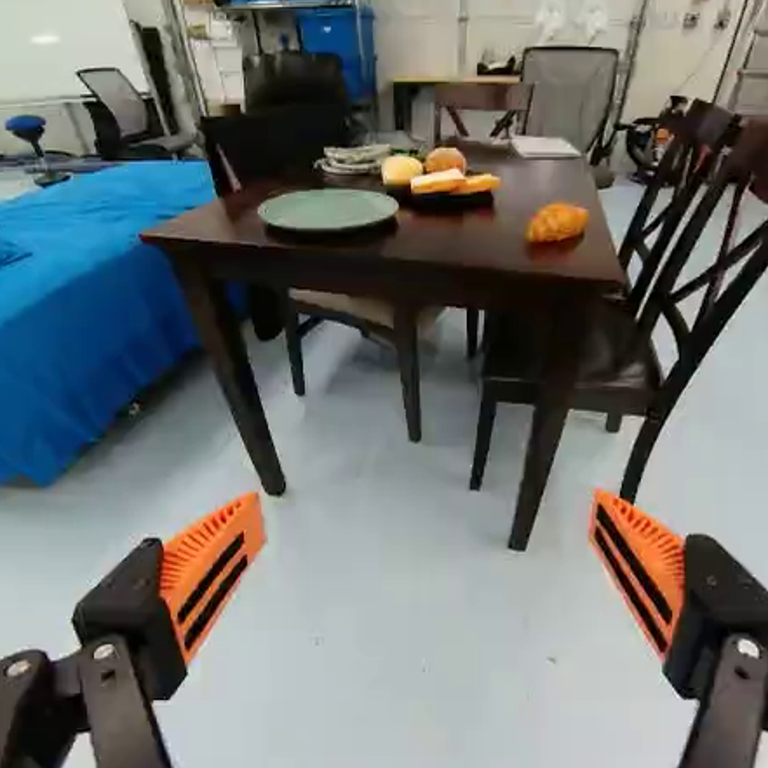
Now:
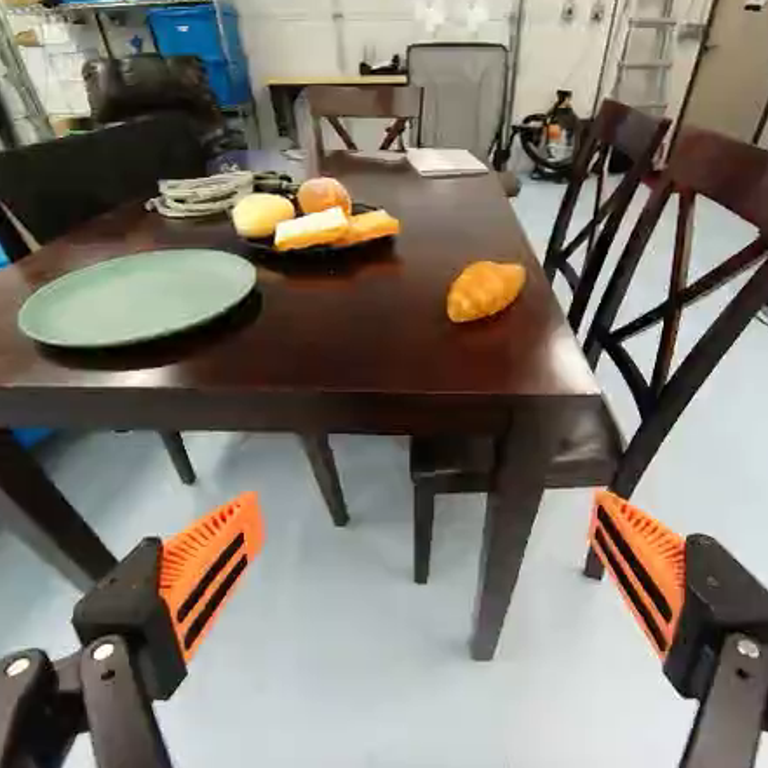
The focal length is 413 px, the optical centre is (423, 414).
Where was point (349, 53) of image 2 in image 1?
[469, 54]
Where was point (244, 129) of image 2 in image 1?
[366, 122]
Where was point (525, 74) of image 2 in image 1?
[638, 78]
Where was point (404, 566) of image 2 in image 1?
[463, 474]
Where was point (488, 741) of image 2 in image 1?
[513, 602]
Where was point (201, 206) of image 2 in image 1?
[353, 166]
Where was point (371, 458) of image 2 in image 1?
[449, 396]
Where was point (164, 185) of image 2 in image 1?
[328, 150]
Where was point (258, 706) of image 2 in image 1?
[339, 546]
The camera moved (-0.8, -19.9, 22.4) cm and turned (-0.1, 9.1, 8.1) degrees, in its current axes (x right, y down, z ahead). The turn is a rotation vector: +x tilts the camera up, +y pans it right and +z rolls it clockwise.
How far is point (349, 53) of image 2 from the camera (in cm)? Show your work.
Same point in image 1: (469, 54)
Lens distortion: too large to triangulate
Depth ≈ 331.6 cm
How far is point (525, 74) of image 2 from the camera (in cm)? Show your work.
Same point in image 1: (638, 78)
Lens distortion: too large to triangulate
Depth ≈ 385.3 cm
